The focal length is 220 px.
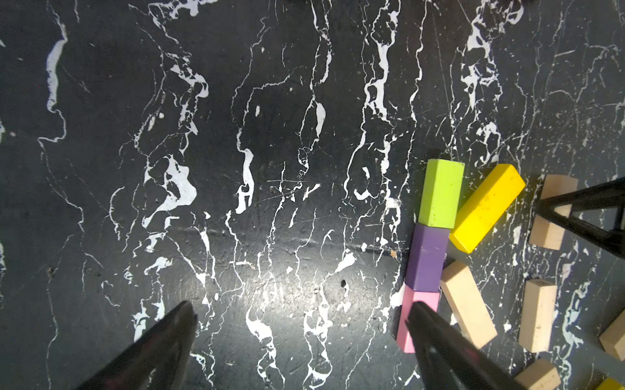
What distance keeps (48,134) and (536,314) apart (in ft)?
1.593

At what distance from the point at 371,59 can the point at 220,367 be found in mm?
297

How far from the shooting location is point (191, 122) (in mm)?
176

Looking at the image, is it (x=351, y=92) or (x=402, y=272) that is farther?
(x=402, y=272)

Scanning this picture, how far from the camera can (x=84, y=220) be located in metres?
0.169

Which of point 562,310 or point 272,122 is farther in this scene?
point 562,310

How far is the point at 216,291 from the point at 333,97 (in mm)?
190

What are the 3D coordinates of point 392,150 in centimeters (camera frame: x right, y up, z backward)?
(8.2, 3.7, -21.0)

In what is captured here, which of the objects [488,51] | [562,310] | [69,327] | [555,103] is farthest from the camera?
[562,310]

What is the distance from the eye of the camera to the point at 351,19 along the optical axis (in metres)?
0.191

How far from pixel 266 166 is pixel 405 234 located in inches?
5.95

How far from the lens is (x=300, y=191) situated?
0.198 meters

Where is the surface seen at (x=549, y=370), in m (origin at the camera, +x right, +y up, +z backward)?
(0.287, -0.198, -0.258)

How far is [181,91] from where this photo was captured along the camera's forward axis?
17.3 cm

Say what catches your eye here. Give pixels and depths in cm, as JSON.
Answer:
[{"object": "lime green block", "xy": [441, 192], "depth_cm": 20.7}]

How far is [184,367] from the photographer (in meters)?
0.087

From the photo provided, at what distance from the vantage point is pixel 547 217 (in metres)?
0.228

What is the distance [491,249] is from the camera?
24.2 cm
